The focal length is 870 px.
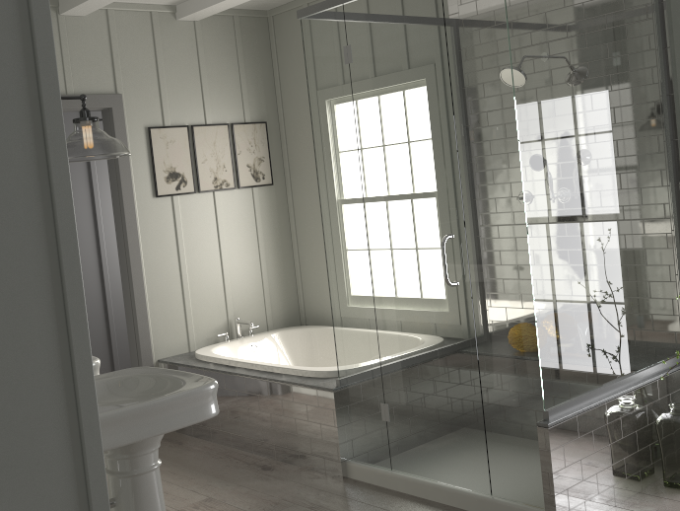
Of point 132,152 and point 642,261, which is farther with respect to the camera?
point 132,152

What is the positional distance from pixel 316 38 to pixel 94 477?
2.59 meters

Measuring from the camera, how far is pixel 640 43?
412 cm

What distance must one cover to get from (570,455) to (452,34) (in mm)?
1777

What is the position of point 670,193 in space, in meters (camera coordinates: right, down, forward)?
(1.58, -0.30, 4.29)

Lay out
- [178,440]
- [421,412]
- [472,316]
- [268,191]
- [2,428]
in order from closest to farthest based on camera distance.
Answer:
[2,428]
[472,316]
[421,412]
[178,440]
[268,191]

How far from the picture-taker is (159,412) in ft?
8.62

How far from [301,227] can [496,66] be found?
303 cm

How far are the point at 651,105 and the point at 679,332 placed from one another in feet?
3.60

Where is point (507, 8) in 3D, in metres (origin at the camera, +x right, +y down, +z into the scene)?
(0.65, -0.97, 3.43)

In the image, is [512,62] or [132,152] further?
[132,152]

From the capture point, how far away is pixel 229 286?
237 inches

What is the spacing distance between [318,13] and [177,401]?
89.0 inches

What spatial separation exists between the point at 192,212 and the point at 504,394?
2837 mm

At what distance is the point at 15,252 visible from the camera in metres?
2.16

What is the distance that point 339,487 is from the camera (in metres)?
4.33

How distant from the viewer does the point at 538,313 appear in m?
3.55

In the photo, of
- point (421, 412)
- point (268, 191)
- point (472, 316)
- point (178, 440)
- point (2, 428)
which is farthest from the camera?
point (268, 191)

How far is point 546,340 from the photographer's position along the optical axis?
358cm

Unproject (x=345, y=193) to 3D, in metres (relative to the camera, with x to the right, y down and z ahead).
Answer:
(0.03, -0.30, 4.23)

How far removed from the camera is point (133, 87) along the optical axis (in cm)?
552

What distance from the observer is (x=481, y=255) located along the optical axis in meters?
3.69

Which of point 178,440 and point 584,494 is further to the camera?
point 178,440
